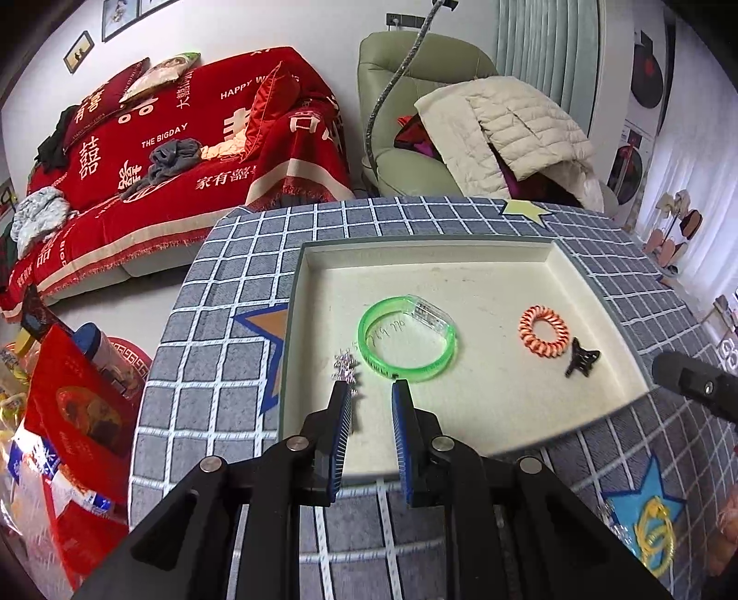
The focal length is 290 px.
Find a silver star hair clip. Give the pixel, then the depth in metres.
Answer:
(346, 367), 0.203 metres

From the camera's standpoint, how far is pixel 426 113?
0.711 m

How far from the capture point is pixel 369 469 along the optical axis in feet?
0.510

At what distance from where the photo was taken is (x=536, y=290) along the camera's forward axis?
10.65 inches

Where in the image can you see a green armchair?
(392, 99)

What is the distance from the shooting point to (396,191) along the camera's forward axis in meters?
0.653

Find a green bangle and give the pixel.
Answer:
[407, 340]

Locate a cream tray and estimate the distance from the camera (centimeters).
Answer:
(430, 252), 29.0 centimeters

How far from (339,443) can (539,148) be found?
2.363 feet

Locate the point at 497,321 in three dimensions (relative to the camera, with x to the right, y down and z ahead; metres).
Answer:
(0.116, 0.018, 0.239)

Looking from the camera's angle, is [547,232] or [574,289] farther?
[547,232]

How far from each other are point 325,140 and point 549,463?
87.9 cm

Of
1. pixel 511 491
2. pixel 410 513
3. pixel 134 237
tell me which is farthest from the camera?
pixel 134 237

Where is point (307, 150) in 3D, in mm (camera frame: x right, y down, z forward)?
(-182, -445, 754)

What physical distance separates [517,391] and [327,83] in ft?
5.448

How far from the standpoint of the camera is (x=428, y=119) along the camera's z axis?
0.704 meters

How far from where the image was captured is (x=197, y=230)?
0.863m

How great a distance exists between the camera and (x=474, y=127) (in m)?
0.589

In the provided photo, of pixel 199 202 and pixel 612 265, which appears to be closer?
pixel 612 265

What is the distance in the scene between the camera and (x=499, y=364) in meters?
0.206

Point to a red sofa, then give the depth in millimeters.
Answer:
(184, 152), 961 millimeters

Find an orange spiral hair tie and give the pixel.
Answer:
[544, 331]

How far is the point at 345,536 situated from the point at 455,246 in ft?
0.905
